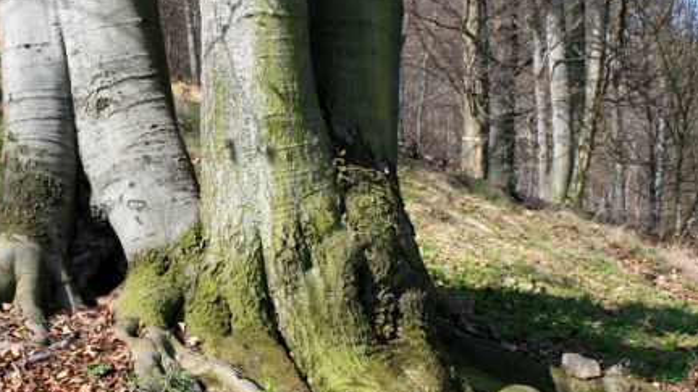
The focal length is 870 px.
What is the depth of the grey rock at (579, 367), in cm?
584.8
